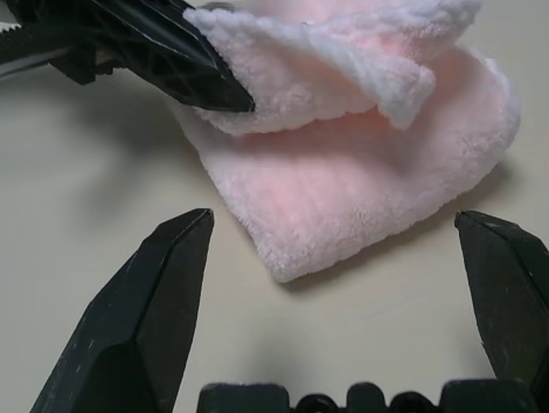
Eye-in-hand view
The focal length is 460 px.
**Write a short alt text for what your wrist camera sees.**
Robot grippers around a soft pink cloth

**Say the depth of the towel @ <362, 144>. Answer in cm. Round it. Tell me briefly.**
Its depth is about 19 cm.

**Range to the spot at <206, 322>? Answer in cm. Round it. Tell me briefly.**
Looks like 17 cm.

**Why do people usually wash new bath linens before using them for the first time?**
Washing removes leftover dye, loose lint and factory finishes, which helps them absorb water better.

**Report the depth value at the spot at <478, 111>. Answer in cm. Round it. Tell me briefly.**
I'd estimate 19 cm.

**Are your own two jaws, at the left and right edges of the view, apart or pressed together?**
Wide apart

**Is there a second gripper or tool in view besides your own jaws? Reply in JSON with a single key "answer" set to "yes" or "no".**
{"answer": "yes"}

**Does the spot at <120, 142> or the spot at <504, 122> sit farther from the camera? Tell me briefly.**
The spot at <120, 142>, it's more distant.

